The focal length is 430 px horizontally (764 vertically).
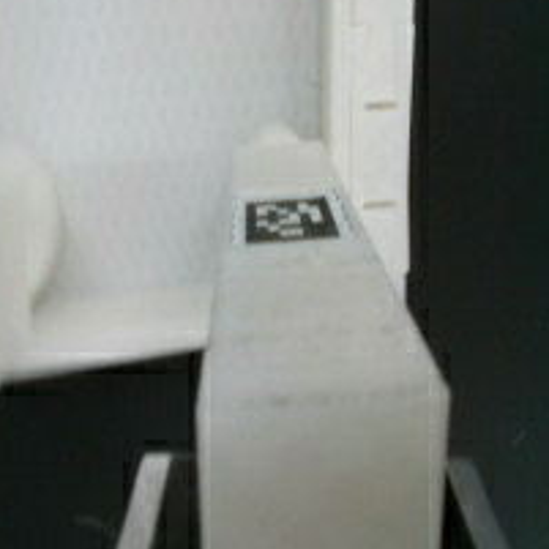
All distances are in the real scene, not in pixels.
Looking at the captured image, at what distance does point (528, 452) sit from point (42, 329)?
220mm

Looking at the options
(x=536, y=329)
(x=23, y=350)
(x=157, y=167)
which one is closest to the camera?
(x=23, y=350)

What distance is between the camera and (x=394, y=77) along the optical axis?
0.150 metres

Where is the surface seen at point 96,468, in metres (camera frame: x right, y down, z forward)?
(-0.080, 0.049, 0.198)

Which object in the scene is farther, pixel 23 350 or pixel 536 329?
pixel 536 329

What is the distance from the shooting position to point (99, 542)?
0.672 ft

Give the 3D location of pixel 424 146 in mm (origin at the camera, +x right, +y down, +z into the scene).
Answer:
(64, -31, 183)

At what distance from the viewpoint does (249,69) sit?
6.74 inches

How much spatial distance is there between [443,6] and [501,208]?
0.188ft

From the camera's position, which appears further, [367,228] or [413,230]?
[413,230]

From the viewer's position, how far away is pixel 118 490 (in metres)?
0.201

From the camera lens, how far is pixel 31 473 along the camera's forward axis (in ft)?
0.645

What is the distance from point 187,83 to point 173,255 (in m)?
0.040

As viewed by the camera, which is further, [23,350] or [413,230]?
[413,230]

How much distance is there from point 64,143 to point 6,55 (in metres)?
0.026

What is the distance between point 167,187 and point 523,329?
0.542 ft

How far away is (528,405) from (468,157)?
0.078 metres

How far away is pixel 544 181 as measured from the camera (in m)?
0.190

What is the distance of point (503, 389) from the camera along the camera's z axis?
0.674 ft

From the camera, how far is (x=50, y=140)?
171mm

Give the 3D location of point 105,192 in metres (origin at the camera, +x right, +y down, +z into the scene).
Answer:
(-0.068, -0.019, 0.175)

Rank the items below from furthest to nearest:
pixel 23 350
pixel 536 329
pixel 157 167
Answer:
1. pixel 536 329
2. pixel 157 167
3. pixel 23 350

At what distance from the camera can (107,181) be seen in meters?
0.175
